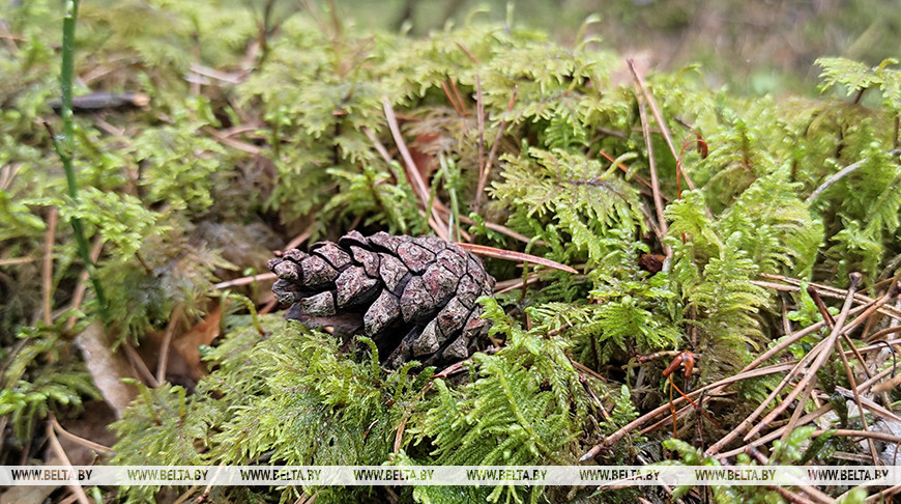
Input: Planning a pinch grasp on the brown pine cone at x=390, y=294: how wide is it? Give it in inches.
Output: About 0.9 in, judging by the image.
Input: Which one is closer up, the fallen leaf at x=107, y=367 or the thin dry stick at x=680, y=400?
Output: The closer one is the thin dry stick.
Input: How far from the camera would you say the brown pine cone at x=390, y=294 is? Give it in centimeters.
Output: I'd say 11.4 cm.
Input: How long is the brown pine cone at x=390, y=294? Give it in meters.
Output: I'd guess 0.043 m.
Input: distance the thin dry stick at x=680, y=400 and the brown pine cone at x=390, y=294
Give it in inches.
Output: It comes to 2.2 in.
